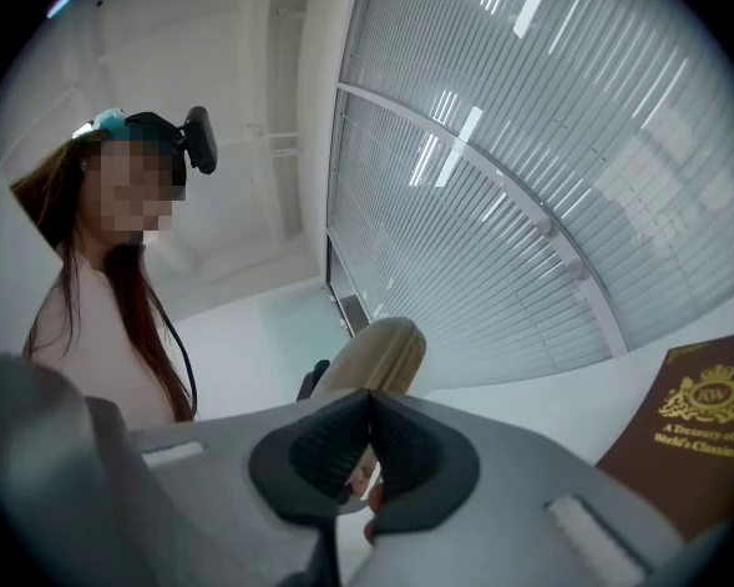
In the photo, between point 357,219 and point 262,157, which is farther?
point 262,157

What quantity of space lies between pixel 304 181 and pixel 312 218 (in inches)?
17.18

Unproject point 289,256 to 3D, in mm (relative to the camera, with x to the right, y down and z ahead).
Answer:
(-1201, -582, 2774)

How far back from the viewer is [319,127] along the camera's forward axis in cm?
104.7

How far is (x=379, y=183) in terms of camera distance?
77.9 centimetres

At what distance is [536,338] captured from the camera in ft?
1.175

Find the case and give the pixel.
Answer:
[381, 353]

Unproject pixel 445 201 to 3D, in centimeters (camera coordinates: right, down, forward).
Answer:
(23.5, -27.9, 50.6)

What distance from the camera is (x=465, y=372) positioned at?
0.613 meters

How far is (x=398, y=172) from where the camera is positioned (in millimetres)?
648

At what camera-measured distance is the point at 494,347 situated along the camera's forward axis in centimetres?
48.3

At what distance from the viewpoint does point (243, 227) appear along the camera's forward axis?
2.458 metres

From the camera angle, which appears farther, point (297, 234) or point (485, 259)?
point (297, 234)

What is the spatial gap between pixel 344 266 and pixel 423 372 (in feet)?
3.278

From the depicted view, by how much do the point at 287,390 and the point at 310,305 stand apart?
1025mm

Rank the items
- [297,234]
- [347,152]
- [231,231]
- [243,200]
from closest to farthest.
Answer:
[347,152] → [243,200] → [231,231] → [297,234]

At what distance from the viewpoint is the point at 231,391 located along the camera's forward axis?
167.8 cm

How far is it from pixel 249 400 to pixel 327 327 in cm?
121.2
